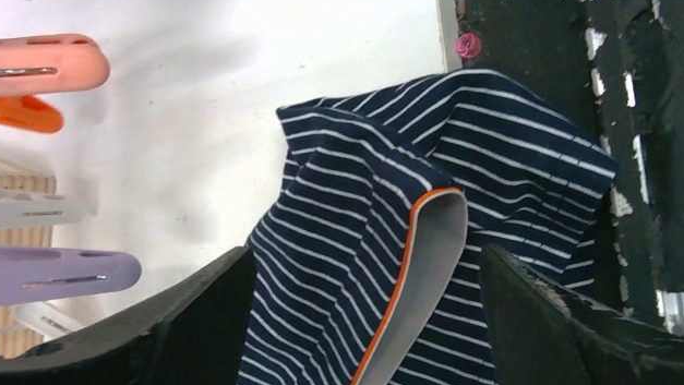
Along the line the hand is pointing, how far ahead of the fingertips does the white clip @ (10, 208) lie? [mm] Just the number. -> 65
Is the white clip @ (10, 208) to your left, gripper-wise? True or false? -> true
